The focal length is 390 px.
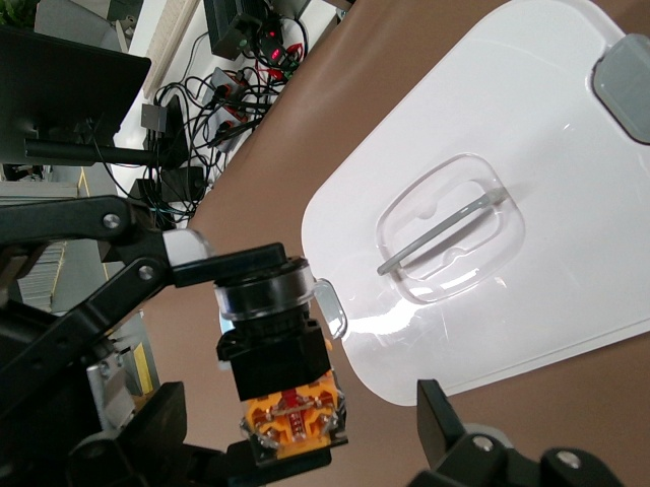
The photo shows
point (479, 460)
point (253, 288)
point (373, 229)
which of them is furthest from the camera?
point (373, 229)

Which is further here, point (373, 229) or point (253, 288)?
point (373, 229)

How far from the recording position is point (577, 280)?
25.1 centimetres

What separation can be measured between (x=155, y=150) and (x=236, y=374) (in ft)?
3.332

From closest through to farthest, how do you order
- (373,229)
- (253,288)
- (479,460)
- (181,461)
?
1. (479,460)
2. (253,288)
3. (181,461)
4. (373,229)

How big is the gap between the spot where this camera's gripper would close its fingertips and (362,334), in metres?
0.229

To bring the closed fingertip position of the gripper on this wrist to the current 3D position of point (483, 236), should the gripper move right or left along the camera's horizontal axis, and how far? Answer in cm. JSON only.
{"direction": "right", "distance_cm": 12.8}

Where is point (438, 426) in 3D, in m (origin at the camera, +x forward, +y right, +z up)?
(0.119, 0.034, -0.055)

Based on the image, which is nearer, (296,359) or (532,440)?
(296,359)

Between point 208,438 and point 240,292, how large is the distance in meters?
1.005

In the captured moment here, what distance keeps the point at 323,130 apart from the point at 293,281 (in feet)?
1.671

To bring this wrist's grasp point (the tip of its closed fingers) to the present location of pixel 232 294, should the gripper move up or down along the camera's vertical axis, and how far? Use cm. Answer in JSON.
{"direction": "up", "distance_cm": 4.1}

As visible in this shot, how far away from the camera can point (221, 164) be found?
0.874 meters

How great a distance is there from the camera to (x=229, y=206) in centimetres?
84.7

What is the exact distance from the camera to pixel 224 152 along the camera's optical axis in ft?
2.796

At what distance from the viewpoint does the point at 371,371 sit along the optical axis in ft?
1.254

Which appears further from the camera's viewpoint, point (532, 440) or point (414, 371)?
point (532, 440)

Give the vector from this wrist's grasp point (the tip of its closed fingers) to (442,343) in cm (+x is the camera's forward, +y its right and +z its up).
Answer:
(16.2, 10.6, -2.2)

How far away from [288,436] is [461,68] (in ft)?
0.914

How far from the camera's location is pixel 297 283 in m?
0.156

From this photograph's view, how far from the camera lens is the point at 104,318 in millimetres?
147

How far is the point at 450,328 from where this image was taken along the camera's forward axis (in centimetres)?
31.9

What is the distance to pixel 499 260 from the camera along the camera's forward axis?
11.28 inches

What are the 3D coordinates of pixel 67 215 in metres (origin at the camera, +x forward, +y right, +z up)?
(0.154, -0.103, 0.012)

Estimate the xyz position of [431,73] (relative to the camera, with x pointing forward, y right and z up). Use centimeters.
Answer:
(31.6, 8.4, 13.9)

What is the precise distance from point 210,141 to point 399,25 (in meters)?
0.474

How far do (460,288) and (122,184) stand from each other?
132.3 centimetres
